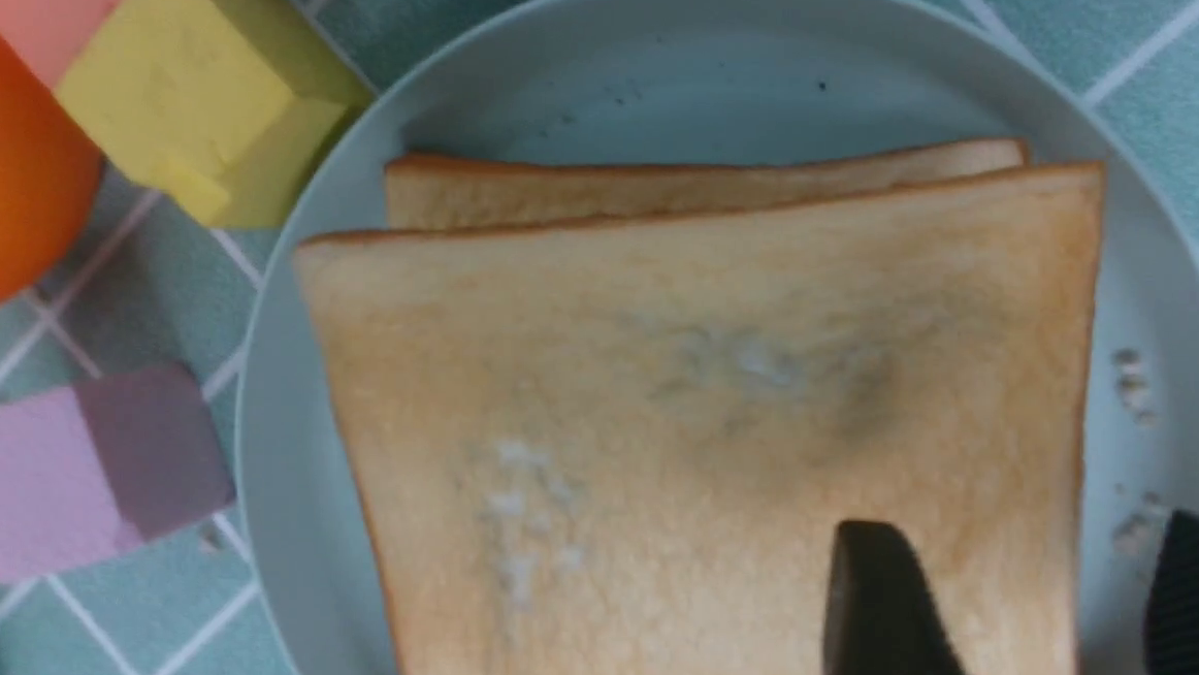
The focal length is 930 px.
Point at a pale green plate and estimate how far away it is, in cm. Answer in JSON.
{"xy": [722, 78], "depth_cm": 17.5}
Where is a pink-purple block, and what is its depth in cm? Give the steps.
Pixel: (102, 473)
Opposite edges: (72, 384), (122, 553)
Size in pixels = √((122 - 72)² + (553 - 384)²) = 176 px
True size ≈ 3.3 cm
Distance = focal length × true size / size in pixels = 930 × 3.3 / 176 = 17.4 cm
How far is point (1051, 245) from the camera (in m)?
0.14
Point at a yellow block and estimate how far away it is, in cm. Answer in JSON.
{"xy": [206, 88], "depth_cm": 14.9}
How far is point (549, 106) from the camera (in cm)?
18.4
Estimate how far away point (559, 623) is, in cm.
15.5
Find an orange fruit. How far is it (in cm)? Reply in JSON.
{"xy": [31, 183], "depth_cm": 17.5}
